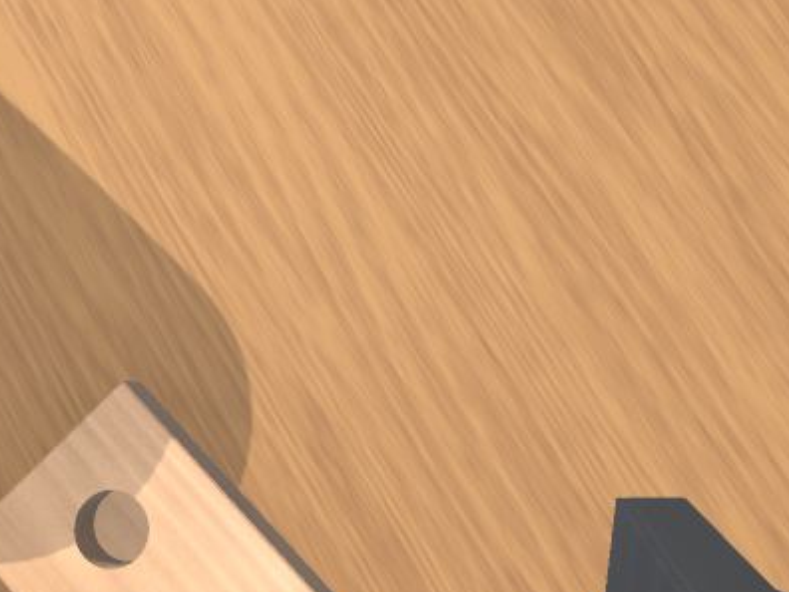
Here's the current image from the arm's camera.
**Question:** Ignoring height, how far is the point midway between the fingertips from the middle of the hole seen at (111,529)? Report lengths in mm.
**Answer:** 43

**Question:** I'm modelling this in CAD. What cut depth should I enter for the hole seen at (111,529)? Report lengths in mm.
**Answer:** 10

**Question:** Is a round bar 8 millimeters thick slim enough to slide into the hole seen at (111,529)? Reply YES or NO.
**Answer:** YES

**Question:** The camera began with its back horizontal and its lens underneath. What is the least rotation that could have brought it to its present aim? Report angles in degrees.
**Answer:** 8

